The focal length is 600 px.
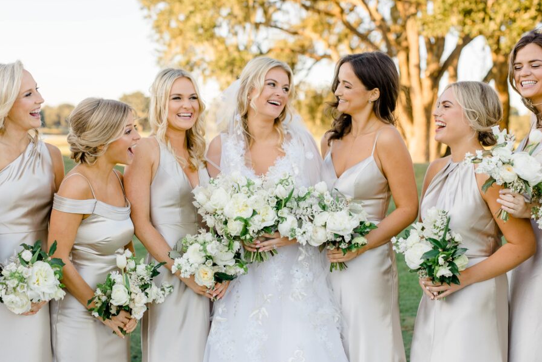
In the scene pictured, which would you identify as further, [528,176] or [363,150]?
[363,150]

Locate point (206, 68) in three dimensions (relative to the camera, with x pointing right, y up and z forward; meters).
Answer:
(-2.26, 3.89, 21.02)

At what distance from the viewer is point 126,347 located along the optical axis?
4.54m

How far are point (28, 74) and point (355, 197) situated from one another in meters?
2.67

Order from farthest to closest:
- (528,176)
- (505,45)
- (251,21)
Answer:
(251,21) > (505,45) > (528,176)

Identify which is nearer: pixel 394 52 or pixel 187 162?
pixel 187 162

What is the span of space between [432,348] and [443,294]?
46cm

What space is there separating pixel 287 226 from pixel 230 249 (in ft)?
1.45

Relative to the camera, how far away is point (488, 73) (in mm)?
23504

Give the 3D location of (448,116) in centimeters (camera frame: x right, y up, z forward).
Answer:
(130, 47, 443)

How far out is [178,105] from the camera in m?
4.78

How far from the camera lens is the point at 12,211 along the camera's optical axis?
4.34 meters

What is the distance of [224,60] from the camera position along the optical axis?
1958cm

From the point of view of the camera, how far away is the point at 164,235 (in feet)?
15.3

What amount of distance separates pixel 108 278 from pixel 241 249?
97 centimetres

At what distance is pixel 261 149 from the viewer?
5.11 meters

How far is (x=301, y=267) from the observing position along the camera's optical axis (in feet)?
15.5

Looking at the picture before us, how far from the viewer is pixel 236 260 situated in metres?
4.42

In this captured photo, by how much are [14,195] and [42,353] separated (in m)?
1.15

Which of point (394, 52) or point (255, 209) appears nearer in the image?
point (255, 209)

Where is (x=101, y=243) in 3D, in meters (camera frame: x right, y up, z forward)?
(-1.23, -0.45, 4.37)

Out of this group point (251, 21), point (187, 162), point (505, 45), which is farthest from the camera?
point (251, 21)

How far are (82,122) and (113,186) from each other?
54 cm
